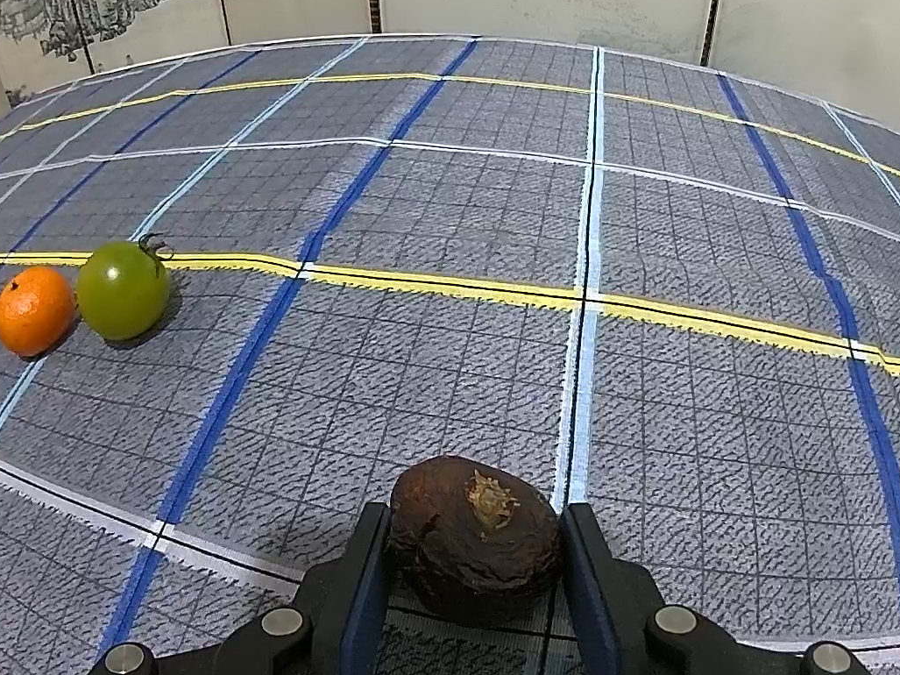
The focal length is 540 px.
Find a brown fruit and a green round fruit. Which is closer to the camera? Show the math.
Brown fruit: at (476, 543), depth ≈ 10.1 cm
Green round fruit: at (125, 286), depth ≈ 15.3 cm
Depths: 10.1 < 15.3
Closer to the camera: brown fruit
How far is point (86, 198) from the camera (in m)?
0.249
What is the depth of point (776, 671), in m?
0.066
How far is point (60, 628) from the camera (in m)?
0.103
